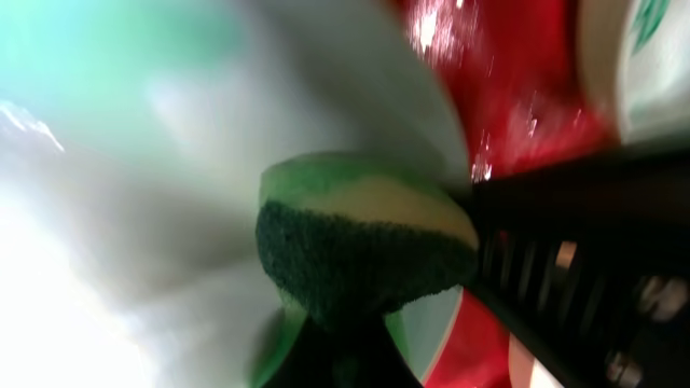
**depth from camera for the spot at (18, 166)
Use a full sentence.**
Along the camera's viewing axis, the spot at (18, 166) is 6.2 centimeters out.

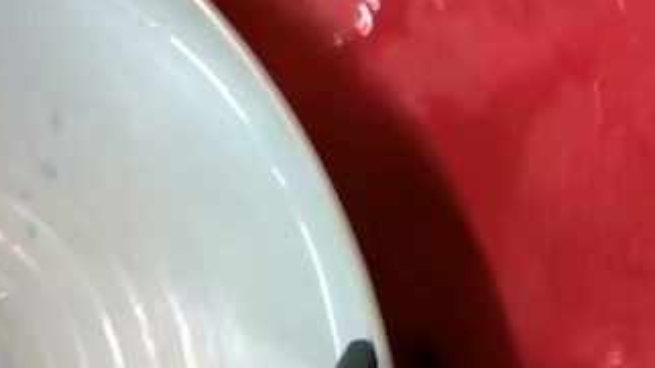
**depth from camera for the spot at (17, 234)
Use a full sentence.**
Along the camera's viewing axis, the spot at (17, 234) is 12.2 centimeters out.

